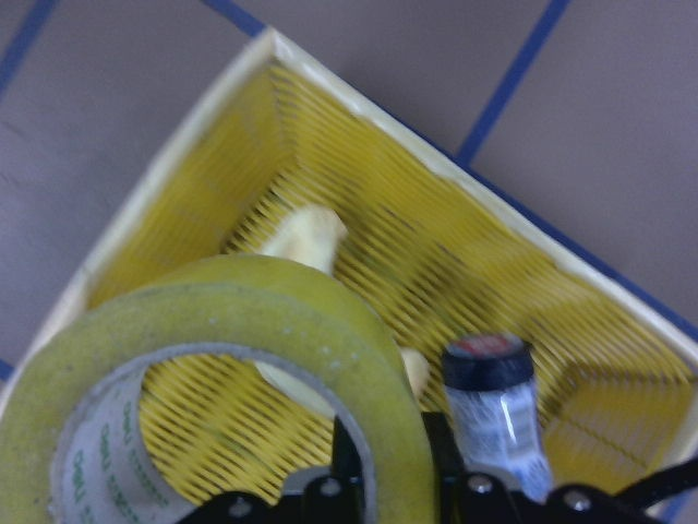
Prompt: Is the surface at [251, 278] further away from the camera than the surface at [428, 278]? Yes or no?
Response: no

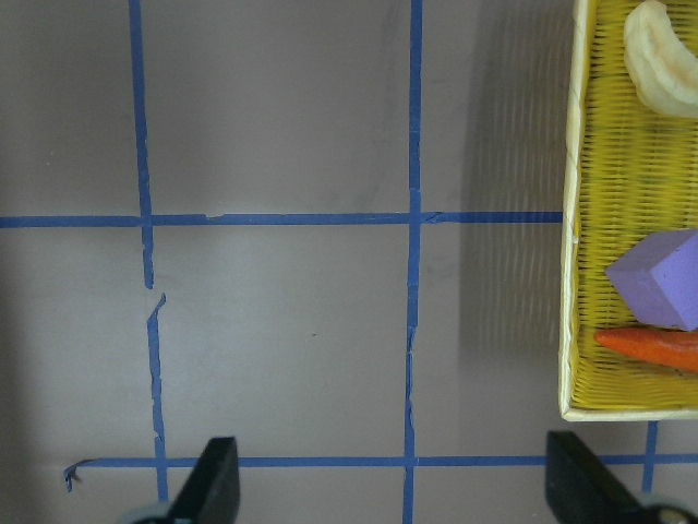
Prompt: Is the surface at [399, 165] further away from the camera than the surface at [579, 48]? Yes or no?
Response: yes

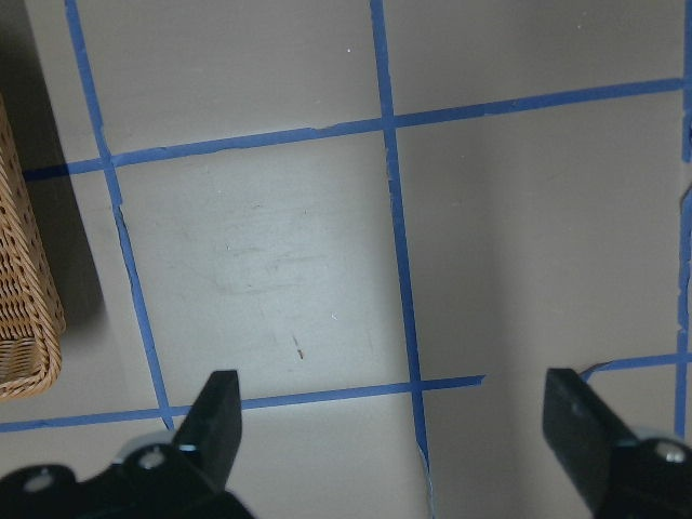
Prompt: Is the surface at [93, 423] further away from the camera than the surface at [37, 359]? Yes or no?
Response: yes

